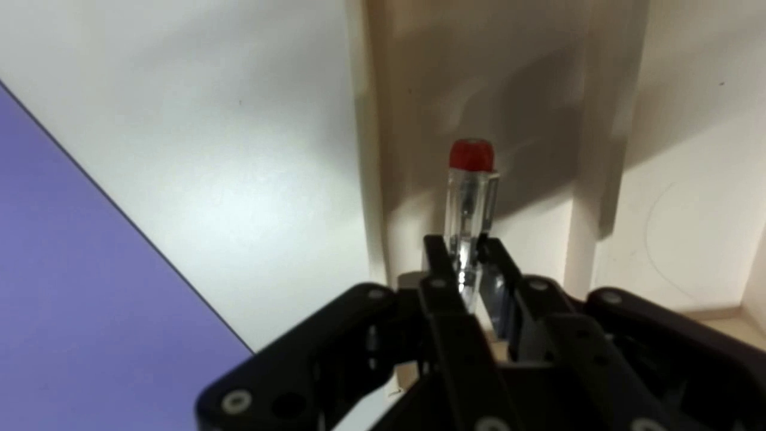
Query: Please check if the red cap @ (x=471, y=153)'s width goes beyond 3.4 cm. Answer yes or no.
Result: no
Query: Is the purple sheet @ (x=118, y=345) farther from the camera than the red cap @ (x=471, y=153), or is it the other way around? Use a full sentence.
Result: Between the red cap @ (x=471, y=153) and the purple sheet @ (x=118, y=345), the one that lies farther from the camera is the purple sheet.
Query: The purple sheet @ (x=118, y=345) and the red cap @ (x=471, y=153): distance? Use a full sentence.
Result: Measured point to point, the purple sheet @ (x=118, y=345) and the red cap @ (x=471, y=153) are 187 mm apart.
